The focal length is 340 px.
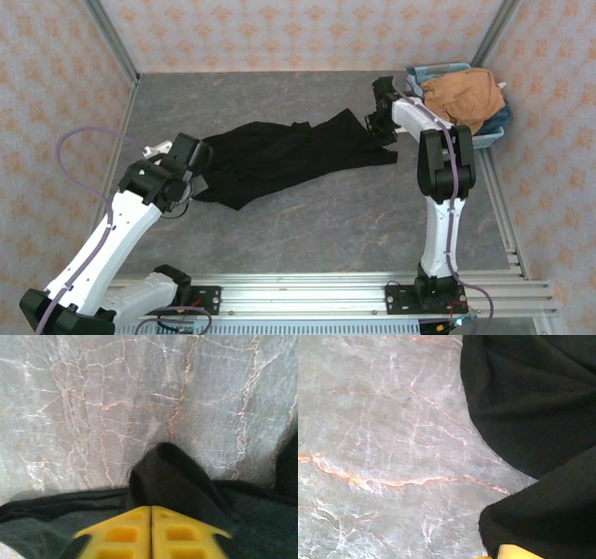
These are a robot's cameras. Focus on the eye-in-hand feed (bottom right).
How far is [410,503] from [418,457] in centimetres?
3.8

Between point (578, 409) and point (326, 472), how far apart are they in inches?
8.16

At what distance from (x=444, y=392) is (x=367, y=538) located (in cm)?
13.4

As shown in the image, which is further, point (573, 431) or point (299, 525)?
point (299, 525)

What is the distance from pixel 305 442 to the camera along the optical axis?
0.966 ft

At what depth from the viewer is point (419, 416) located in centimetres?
28.9

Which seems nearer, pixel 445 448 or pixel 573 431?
pixel 573 431

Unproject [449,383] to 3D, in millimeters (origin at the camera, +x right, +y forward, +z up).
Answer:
(2, 289, 54)

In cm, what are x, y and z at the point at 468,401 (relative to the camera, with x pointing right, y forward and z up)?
(1.8, 27.7, 3.7)

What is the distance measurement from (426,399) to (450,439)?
0.039m

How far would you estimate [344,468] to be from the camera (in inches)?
11.43

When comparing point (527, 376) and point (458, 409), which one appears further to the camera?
point (458, 409)

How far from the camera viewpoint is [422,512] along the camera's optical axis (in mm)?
282

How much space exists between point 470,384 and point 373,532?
0.466ft

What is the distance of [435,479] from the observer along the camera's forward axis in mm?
284

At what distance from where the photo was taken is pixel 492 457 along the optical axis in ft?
0.924

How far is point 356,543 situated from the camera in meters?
0.285

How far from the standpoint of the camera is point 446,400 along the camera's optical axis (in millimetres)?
288

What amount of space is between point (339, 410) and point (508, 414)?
140 mm

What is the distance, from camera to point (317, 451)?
293 mm

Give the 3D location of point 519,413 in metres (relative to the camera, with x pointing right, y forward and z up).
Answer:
(0.057, 0.262, 0.026)
